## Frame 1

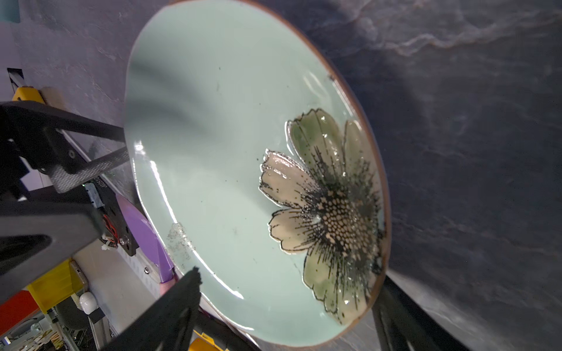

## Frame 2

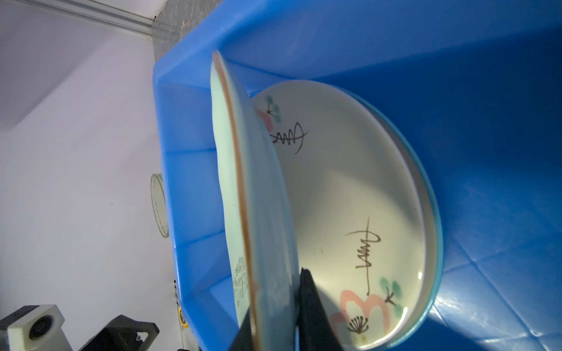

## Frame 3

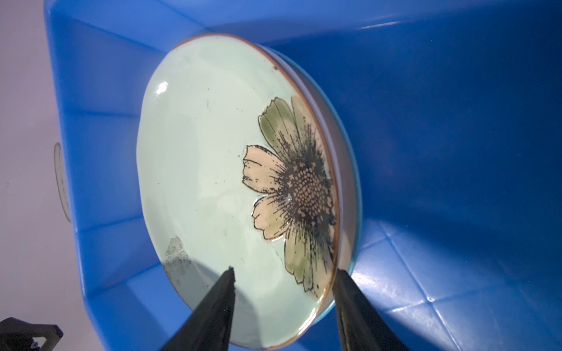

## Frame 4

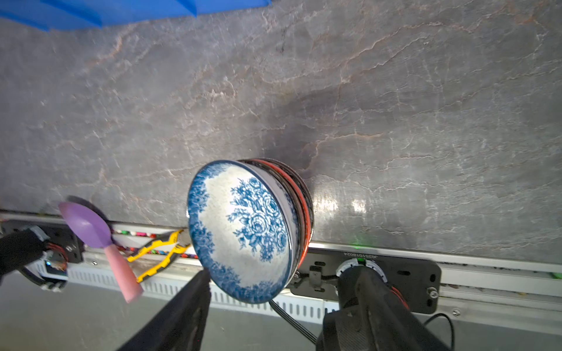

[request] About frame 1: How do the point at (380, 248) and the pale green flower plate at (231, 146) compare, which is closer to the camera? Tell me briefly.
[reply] It's the point at (380, 248).
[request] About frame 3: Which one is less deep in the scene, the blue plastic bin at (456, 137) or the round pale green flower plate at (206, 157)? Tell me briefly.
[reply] It's the blue plastic bin.
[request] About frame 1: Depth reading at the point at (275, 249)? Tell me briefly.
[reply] About 5.1 inches.
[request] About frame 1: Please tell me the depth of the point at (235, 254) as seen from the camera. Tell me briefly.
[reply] Around 5.9 inches.
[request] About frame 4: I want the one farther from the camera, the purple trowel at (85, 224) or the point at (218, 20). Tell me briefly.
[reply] Probably the purple trowel at (85, 224).
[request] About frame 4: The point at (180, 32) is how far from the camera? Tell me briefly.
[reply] 10.6 inches.
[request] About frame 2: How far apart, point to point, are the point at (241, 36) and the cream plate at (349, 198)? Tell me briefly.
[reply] Estimated: 4.1 inches.
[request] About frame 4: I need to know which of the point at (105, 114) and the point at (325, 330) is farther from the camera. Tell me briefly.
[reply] It would be the point at (105, 114).
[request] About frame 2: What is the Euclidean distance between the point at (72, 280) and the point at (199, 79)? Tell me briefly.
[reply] I get 25.6 inches.
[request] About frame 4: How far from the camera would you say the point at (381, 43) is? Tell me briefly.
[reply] Its depth is about 9.0 inches.
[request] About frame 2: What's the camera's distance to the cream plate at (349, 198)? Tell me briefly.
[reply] 5.0 inches from the camera.
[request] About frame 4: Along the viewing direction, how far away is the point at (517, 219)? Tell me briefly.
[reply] Looks like 9.1 inches.
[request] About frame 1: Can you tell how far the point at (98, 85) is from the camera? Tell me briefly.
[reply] Roughly 8.3 inches.
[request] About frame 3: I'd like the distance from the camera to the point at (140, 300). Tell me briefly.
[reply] Its depth is about 7.3 inches.
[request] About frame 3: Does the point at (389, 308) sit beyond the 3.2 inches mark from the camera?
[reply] Yes
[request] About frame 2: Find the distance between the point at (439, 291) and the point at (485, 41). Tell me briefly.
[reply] Somewhere around 5.2 inches.
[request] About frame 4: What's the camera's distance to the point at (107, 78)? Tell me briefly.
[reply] Looks like 12.0 inches.
